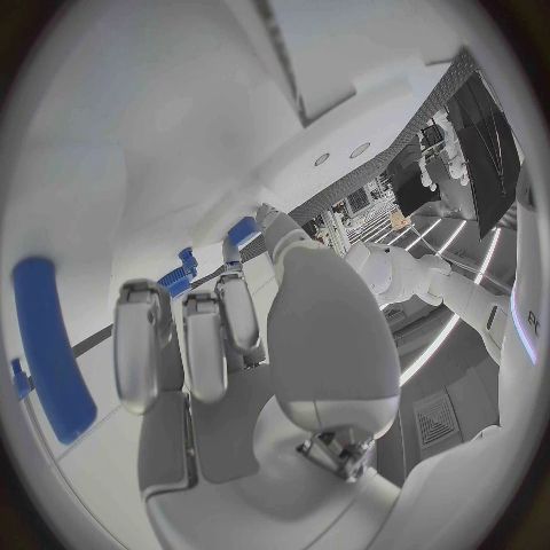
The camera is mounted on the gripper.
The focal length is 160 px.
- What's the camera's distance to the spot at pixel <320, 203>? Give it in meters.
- 0.370 m.
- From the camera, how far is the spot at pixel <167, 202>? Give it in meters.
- 0.065 m.
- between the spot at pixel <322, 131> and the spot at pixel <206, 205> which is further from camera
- The spot at pixel <206, 205>.
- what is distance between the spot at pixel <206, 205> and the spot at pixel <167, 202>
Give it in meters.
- 0.031 m.
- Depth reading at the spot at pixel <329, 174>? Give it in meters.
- 0.149 m.
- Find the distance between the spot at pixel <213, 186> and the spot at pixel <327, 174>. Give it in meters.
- 0.124 m.
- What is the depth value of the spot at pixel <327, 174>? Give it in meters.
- 0.146 m.
